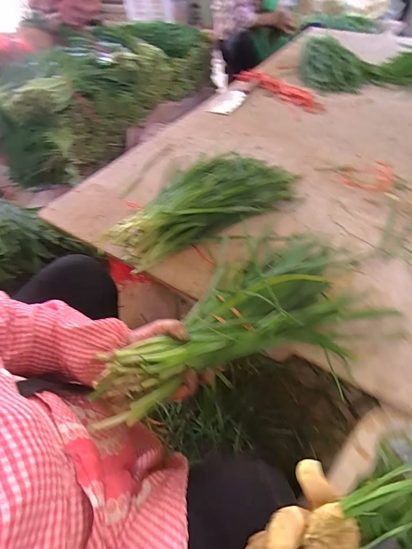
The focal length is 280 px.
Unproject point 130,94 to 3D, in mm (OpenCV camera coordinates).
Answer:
(-345, -819, 1268)

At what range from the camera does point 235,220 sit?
0.57 meters

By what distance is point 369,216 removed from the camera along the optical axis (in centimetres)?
59.2

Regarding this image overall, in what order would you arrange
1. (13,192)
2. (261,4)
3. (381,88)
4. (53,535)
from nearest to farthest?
(53,535), (381,88), (13,192), (261,4)

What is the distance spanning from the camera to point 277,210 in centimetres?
61.3

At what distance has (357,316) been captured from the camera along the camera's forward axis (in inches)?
17.27

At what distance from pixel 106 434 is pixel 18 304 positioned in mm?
191

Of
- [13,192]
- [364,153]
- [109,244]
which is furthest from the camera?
[13,192]

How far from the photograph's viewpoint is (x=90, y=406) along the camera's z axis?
349 millimetres

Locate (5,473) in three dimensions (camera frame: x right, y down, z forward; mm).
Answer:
(-115, 114, 159)

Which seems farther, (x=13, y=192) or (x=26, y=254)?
(x=13, y=192)

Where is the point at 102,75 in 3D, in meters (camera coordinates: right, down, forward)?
(-0.424, -0.813, 1.136)

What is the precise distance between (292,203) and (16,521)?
25.16 inches

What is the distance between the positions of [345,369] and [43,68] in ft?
4.86

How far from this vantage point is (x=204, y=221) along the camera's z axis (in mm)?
547

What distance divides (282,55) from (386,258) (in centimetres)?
114.3

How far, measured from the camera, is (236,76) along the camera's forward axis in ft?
3.73

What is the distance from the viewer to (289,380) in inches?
30.13

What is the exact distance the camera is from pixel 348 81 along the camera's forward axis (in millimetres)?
1051

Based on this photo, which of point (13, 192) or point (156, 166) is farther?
point (13, 192)

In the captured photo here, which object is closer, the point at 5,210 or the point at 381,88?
the point at 5,210

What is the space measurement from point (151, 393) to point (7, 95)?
1.50 metres

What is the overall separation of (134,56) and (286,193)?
43.27 inches
